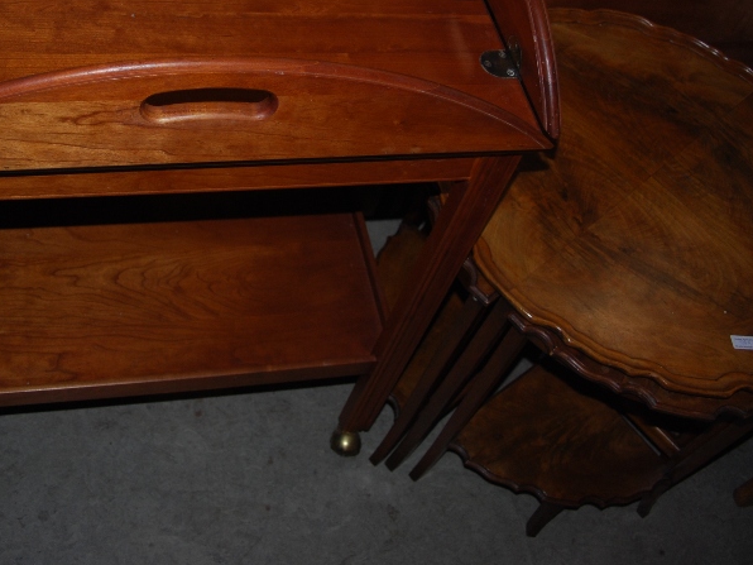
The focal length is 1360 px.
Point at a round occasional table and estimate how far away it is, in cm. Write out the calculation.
Location: (653, 276)
Endpoints: (528, 530), (752, 75)
Size in pixels = √((752 - 528)² + (530 - 75)²) = 507 px
Real size ≈ 54.8 cm
Depth = focal length × real size / size in pixels = 1360 × 54.8 / 507 = 147.0 cm
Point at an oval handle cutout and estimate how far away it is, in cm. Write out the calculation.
Location: (209, 105)
Endpoints: (140, 108), (276, 103)
Size in pixels = √((276 - 140)² + (108 - 103)²) = 136 px
Real size ≈ 12.1 cm
Depth = focal length × real size / size in pixels = 1360 × 12.1 / 136 = 121.0 cm
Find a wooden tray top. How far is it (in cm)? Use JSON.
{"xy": [152, 0], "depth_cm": 125.2}
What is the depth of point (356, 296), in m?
1.620
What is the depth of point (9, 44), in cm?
118.8
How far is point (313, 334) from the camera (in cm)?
157.5
